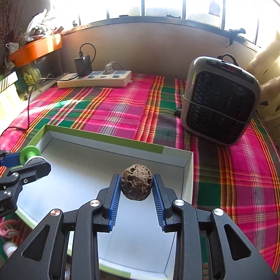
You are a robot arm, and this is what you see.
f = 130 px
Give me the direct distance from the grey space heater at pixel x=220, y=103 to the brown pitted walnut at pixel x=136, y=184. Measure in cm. ~15.5 cm
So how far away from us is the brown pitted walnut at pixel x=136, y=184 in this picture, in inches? The camera is 4.0 in from the brown pitted walnut at pixel x=136, y=184.
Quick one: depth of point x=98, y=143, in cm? Around 18.7 cm.
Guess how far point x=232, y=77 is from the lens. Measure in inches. Its depth is about 5.0 in.
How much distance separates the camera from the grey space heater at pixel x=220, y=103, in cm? Roughly 15.7 cm.
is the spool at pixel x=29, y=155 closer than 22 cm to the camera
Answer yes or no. Yes.
